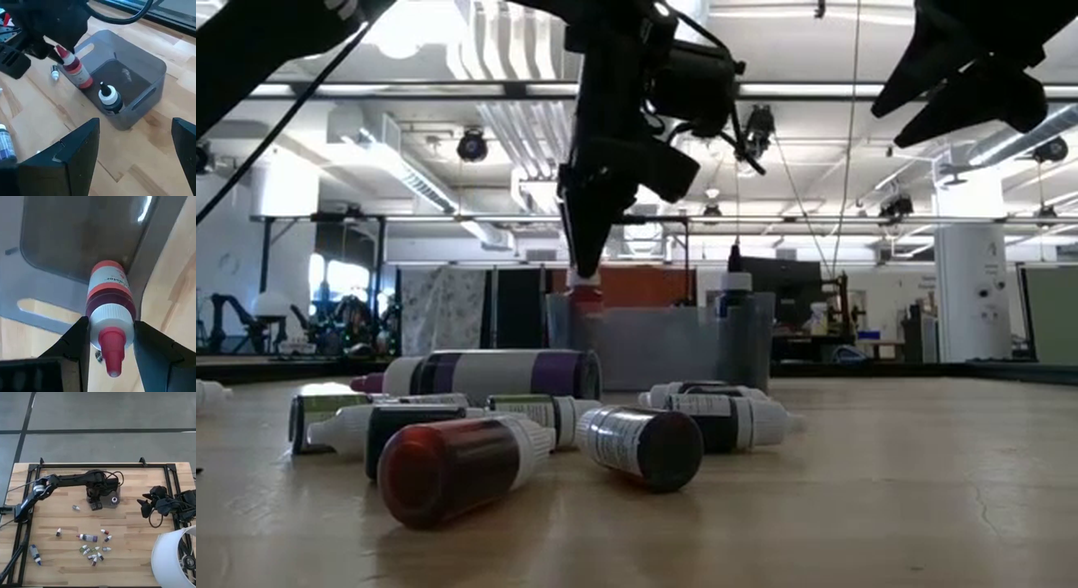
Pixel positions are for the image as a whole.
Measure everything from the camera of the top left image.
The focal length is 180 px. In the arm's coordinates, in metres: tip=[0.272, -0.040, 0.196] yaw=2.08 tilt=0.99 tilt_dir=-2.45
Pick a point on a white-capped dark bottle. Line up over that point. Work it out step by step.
White-capped dark bottle: at (110, 98)
Going straight down, the gripper lands at: (165, 182)
Gap right in the image ≈ -0.062 m
Gap up in the image ≈ 0.104 m
Image right, in the arm's axes = (cos(yaw), sin(yaw)) = (cos(2.08), sin(2.08)) = (-0.487, 0.873)
Image up, in the arm's axes = (-sin(yaw), cos(yaw)) = (-0.873, -0.487)
Move = gap right × image right + gap up × image up = -0.062 × (-0.487, 0.873) + 0.104 × (-0.873, -0.487) = (-0.061, -0.105) m
Target = tip + move = (0.272, -0.040) + (-0.061, -0.105) = (0.211, -0.145) m
Length of the move = √((-0.061)² + (-0.105)²) = 0.121 m
Lined up before moving (within 0.02 m)? 0.121 ≥ 0.02, so no
